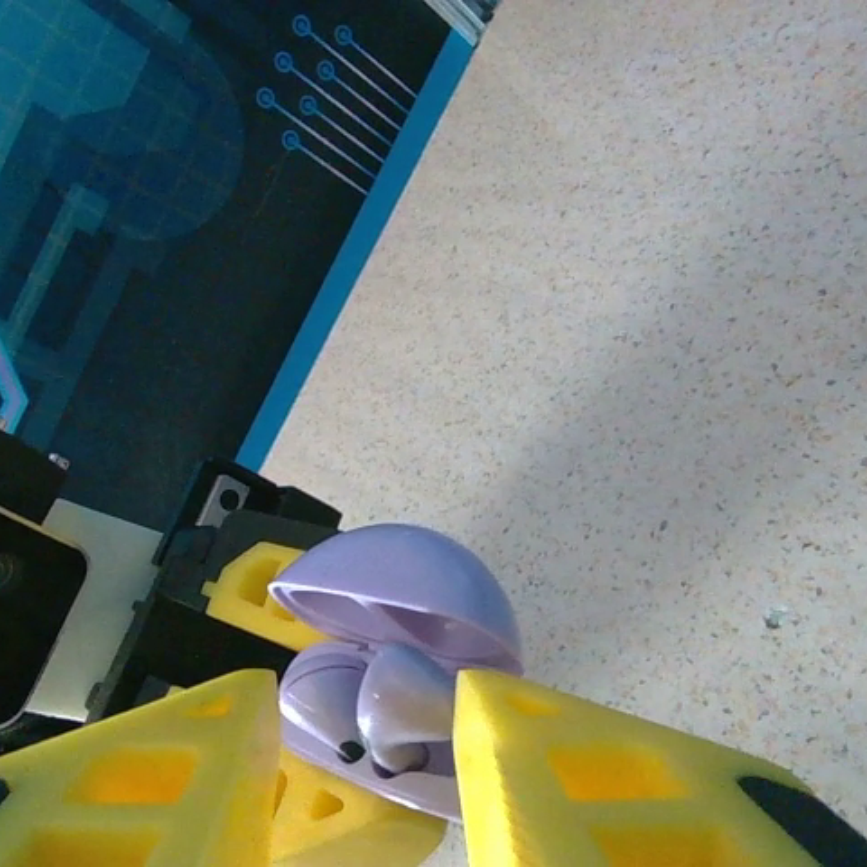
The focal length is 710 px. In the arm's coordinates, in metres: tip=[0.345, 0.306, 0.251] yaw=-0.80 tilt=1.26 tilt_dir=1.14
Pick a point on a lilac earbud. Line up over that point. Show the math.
Lilac earbud: at (407, 696)
Going straight down, the gripper lands at: (393, 710)
Error right in the image ≈ 0.001 m
Error up in the image ≈ 0.003 m
Image right, in the arm's axes = (cos(yaw), sin(yaw)) = (cos(-0.80), sin(-0.80)) = (0.697, -0.717)
Image up, in the arm's axes = (-sin(yaw), cos(yaw)) = (0.717, 0.697)
Move = error right × image right + error up × image up = 0.001 × (0.697, -0.717) + 0.003 × (0.717, 0.697) = (0.003, 0.001) m
Target = tip + move = (0.345, 0.306) + (0.003, 0.001) = (0.348, 0.307) m
Length of the move = √(0.003² + 0.001²) = 0.003 m
Lined up before moving (within 0.02 m)? 0.003 < 0.02, so yes
